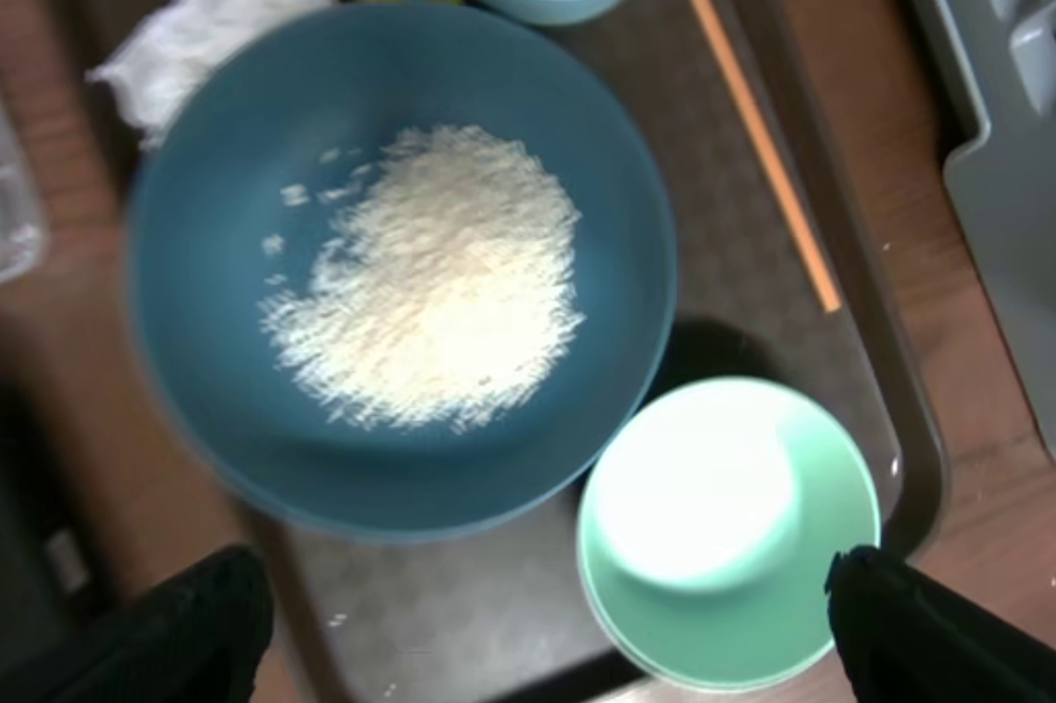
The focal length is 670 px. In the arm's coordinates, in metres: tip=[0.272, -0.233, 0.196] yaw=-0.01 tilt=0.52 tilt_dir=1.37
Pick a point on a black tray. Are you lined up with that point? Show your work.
Black tray: at (442, 625)
Going straight down, the gripper lands at: (499, 449)
Gap right in the picture ≈ -0.024 m
Gap up in the picture ≈ -0.078 m
Picture right, in the arm's axes = (cos(yaw), sin(yaw)) = (cos(-0.01), sin(-0.01)) = (1.000, -0.010)
Picture up, in the arm's axes = (-sin(yaw), cos(yaw)) = (0.010, 1.000)
Move = gap right × picture right + gap up × picture up = -0.024 × (1.000, -0.010) + (-0.078) × (0.010, 1.000) = (-0.025, -0.078) m
New position = tip + move = (0.272, -0.233) + (-0.025, -0.078) = (0.247, -0.311) m
Distance to move = √((-0.025)² + (-0.078)²) = 0.082 m
Lined up (within 0.02 m)? 0.082 ≥ 0.02, so no
